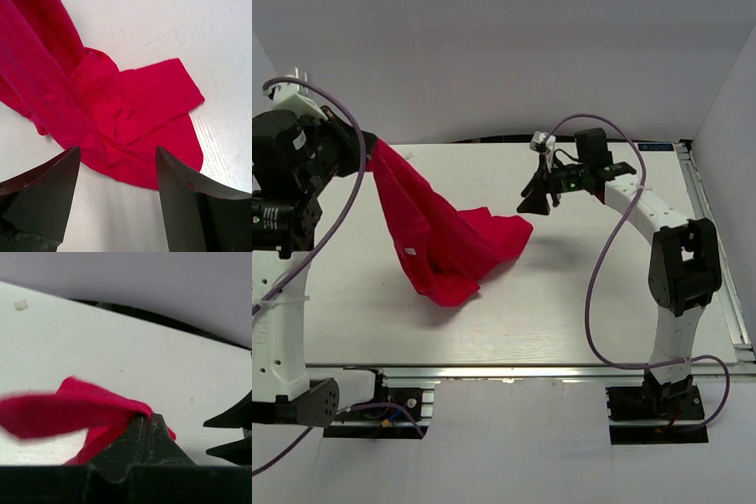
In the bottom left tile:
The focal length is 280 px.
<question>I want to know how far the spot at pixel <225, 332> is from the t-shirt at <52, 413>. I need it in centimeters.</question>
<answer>83.4 cm</answer>
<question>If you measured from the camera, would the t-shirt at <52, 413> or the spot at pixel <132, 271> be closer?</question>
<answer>The t-shirt at <52, 413></answer>
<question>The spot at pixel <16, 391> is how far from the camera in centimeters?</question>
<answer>57.9 cm</answer>
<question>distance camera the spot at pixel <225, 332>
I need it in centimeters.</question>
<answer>89.3 cm</answer>
